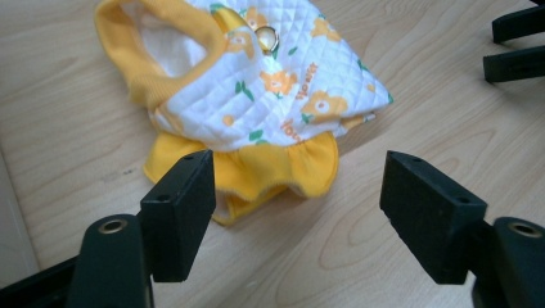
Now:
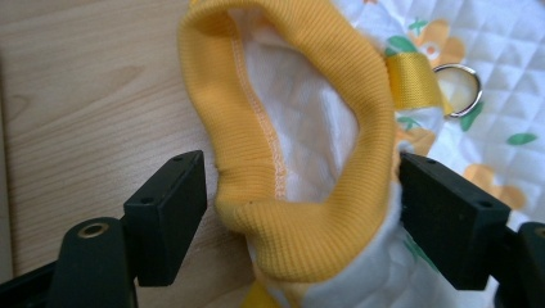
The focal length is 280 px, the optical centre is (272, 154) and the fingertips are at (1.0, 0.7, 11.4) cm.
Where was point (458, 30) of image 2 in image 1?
[260, 9]
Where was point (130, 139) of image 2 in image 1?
[74, 93]
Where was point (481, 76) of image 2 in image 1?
[276, 29]
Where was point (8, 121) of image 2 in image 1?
out of view
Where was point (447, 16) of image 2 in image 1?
[254, 3]
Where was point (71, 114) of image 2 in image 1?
[29, 87]
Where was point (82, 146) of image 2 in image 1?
[41, 102]
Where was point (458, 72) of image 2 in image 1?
[266, 30]
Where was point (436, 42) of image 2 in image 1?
[253, 18]
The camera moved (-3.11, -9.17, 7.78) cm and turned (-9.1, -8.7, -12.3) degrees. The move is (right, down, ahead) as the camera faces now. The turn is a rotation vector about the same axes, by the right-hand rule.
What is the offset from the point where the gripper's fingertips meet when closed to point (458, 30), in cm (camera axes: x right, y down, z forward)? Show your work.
In image 1: (260, 9)
Lens distortion: small
Without the rotation = (260, 9) rotated by (9.1, 8.7, 12.3) degrees = (344, -50)
Shift in x = 344 - 458 = -114 px
Pixels from centre = 344 - 272 = 72 px
Depth = (focal length × move right - pixels from centre × move ahead) / shift = (280 × (-3.11) - 72 × 7.78) / (-114) = (-870.8 - 560.16) / (-114) = -1430.96 / (-114) = 12.6 cm
Right of the camera = (x - centre x) × depth / focal length = (458 - 272) × 12.6 / 280 = 8.4 cm
Down from the camera = (y - centre y) × depth / focal length = (30 - 154) × 12.6 / 280 = -5.6 cm
Offset = (right, down, depth) - fingertips = (8.4, -5.6, 12.6) - (1.0, 0.7, 11.4) = (7.4, -6.3, 1.2) cm
Between the fingers? no
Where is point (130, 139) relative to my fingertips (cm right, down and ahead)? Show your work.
In image 1: (74, 93)
Lens distortion: small
Without the rotation = (74, 93) rotated by (9.1, 8.7, 12.3) degrees = (144, 16)
Shift in y = 16 - 139 = -123 px
Pixels from centre = 16 - 154 = -138 px
Depth = (focal length × move down - pixels from centre × move ahead) / shift = (280 × (-9.17) - (-138) × 7.78) / (-123) = (-2567.6 - (-1073.64)) / (-123) = -1493.96 / (-123) = 12.1 cm
Right of the camera = (x - centre x) × depth / focal length = (130 - 272) × 12.1 / 280 = -6.1 cm
Down from the camera = (y - centre y) × depth / focal length = (139 - 154) × 12.1 / 280 = -0.6 cm
Offset = (right, down, depth) - fingertips = (-6.1, -0.6, 12.1) - (1.0, 0.7, 11.4) = (-7.1, -1.3, 0.7) cm
Between the fingers? no
